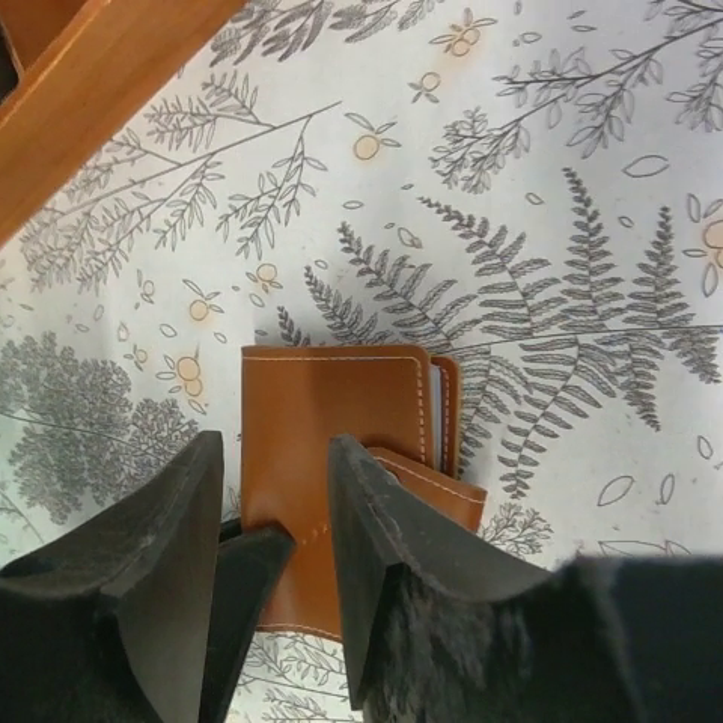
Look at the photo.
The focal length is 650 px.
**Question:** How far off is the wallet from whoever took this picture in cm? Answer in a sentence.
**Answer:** It's roughly 20.5 cm from the lens.

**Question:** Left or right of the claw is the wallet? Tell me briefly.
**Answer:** Going by the photo, right.

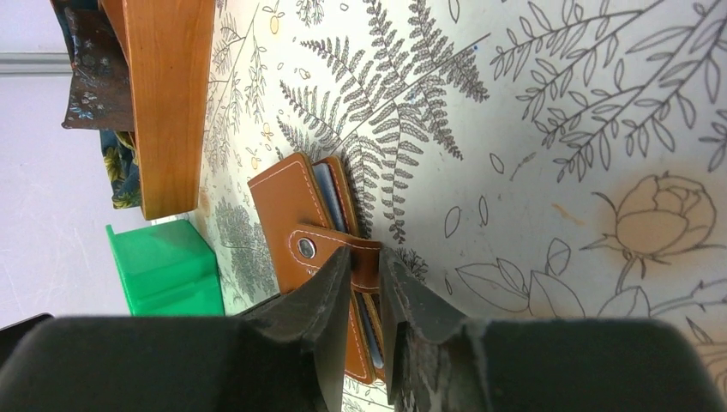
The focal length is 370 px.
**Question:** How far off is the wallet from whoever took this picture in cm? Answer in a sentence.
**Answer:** It's roughly 16.7 cm from the lens.

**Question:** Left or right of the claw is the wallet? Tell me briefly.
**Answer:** Going by the photo, left.

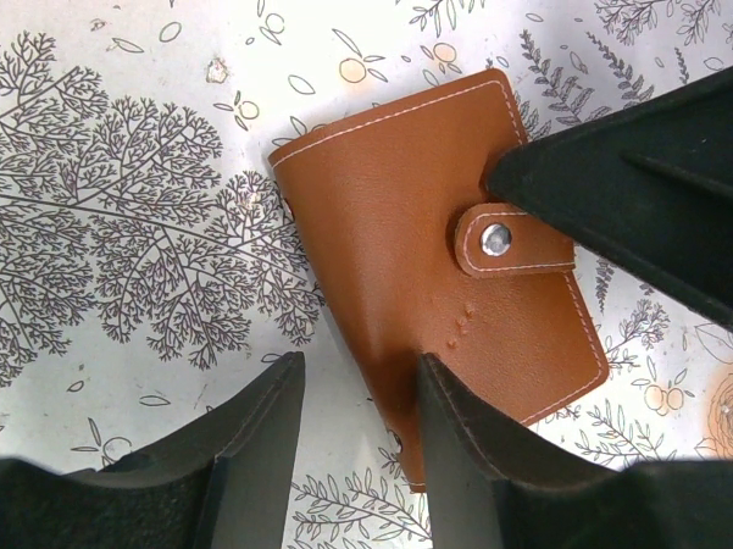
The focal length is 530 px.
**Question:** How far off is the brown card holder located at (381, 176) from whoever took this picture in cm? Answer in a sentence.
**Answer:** It's roughly 14.5 cm from the lens.

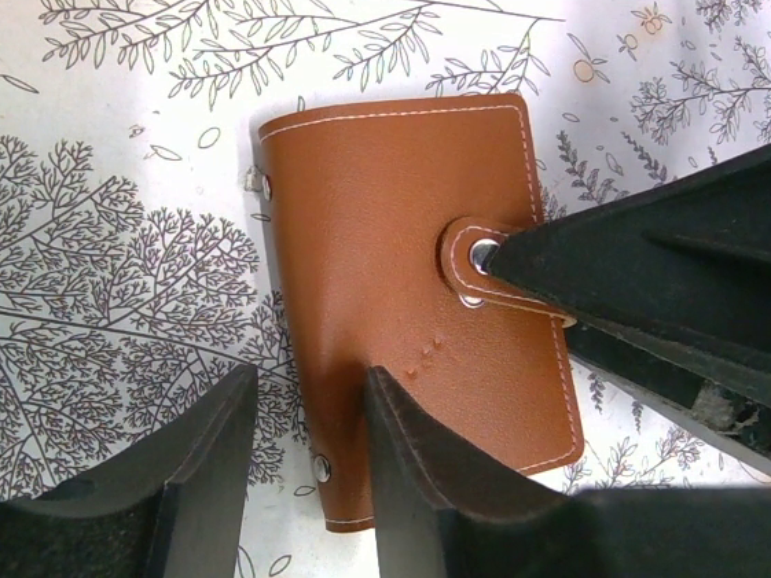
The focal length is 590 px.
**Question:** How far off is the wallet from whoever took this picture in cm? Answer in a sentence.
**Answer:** It's roughly 15.4 cm from the lens.

